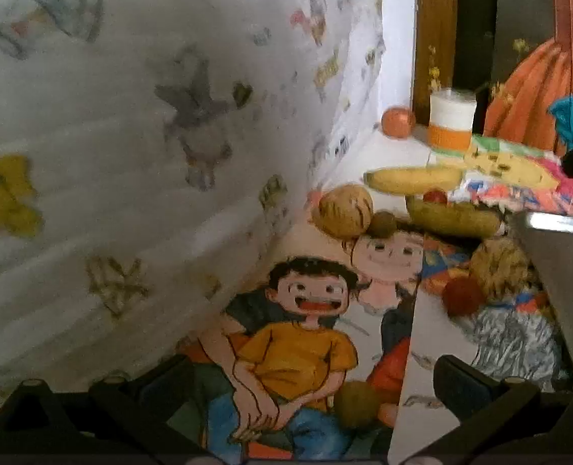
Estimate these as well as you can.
<question>How much distance separates the camera from the spot at pixel (99, 286) in inches?</question>
<answer>5.6</answer>
<question>Looking at this photo, what's the depth of the spot at pixel (400, 104) in inches?</question>
<answer>28.1</answer>
<question>Tell me the distance between the camera and the spot at pixel (212, 48). Measure in inches.</question>
<answer>6.8</answer>
<question>The spot at pixel (227, 3) nearer to the lens than the spot at pixel (548, 345)?</question>
<answer>yes</answer>
<question>Checking: how far is the spot at pixel (357, 16) from my camera right now in inches?</question>
<answer>16.5</answer>
